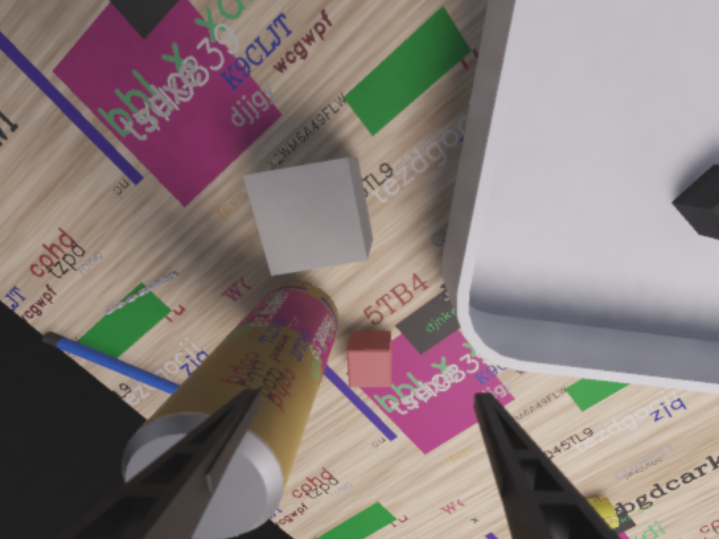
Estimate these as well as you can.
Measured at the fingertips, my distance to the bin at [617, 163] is twenty centimetres.
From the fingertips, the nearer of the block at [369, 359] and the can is the can.
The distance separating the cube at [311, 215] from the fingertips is nine centimetres.
